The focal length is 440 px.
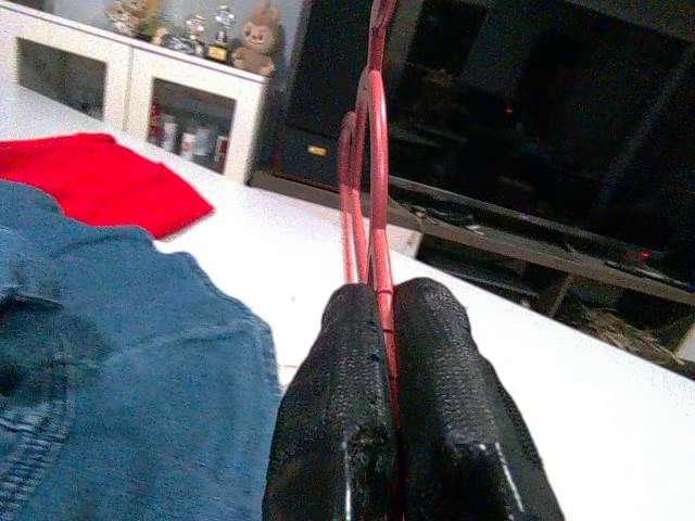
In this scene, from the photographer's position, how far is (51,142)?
514 mm

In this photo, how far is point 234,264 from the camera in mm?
463

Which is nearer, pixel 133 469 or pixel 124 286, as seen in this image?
pixel 133 469

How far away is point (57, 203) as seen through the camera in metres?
0.409

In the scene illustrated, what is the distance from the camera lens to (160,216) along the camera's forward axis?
0.485 meters

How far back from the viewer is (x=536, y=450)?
0.059 m

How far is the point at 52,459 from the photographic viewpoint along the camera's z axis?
6.47 inches

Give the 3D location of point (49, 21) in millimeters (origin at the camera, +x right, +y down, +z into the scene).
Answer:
(-812, -639, 1195)

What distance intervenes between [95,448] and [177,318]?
12.0cm

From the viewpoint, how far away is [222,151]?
1357mm

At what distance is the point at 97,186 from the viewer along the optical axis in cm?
48.7

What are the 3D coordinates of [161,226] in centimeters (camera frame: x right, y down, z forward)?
(-20.0, -3.1, 47.1)

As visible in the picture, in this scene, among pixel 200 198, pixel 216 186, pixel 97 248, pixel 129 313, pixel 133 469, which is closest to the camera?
pixel 133 469

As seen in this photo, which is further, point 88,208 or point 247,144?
point 247,144

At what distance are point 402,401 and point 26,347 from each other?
0.207 metres

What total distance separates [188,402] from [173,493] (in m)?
0.053

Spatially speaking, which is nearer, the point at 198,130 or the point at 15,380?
the point at 15,380

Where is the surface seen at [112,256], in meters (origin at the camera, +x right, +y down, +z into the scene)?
(-0.188, 0.001, 0.349)

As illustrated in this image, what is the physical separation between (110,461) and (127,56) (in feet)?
4.382

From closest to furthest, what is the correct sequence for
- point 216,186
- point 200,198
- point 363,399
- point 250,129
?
1. point 363,399
2. point 200,198
3. point 216,186
4. point 250,129

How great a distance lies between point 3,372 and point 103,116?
1.313m

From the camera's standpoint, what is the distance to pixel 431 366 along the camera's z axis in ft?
0.220

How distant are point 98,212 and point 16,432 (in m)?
0.319
